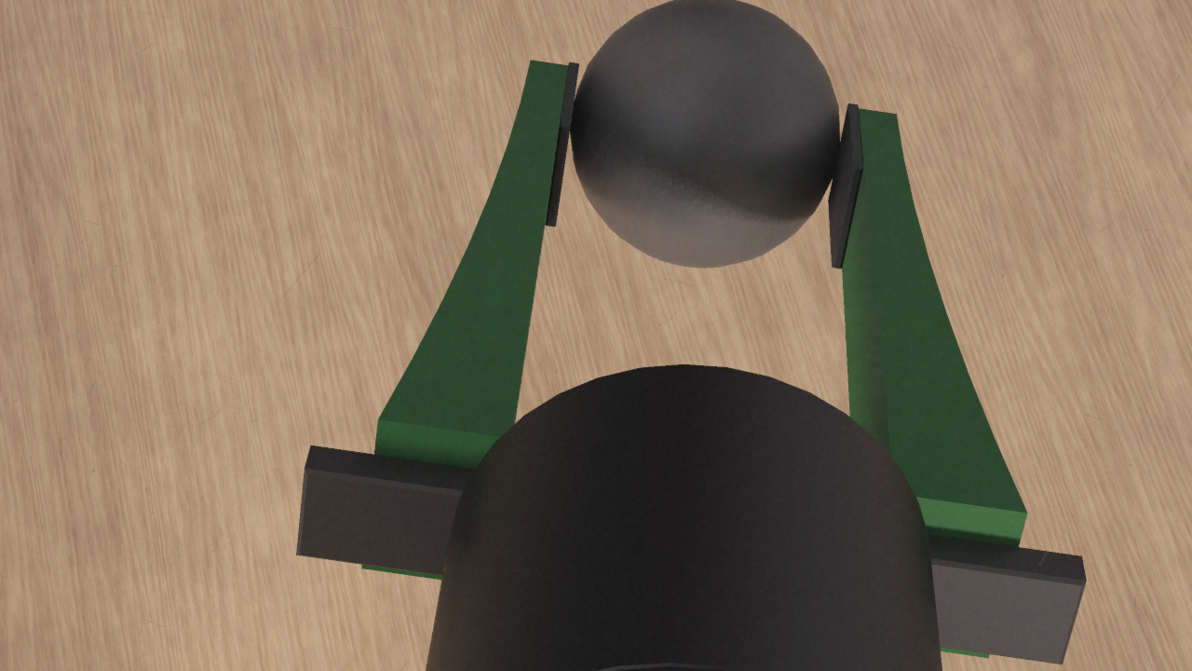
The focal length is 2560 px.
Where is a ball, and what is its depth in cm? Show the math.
Location: (705, 132)
Endpoints: (570, 134), (839, 134)
Size in pixels = 839 - 570 = 269 px
Physical size ≈ 4.2 cm
Distance = focal length × physical size / size in pixels = 2560 × 4.2 / 269 = 40.0 cm
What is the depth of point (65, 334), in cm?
160.0
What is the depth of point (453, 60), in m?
1.702
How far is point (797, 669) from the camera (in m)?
0.244
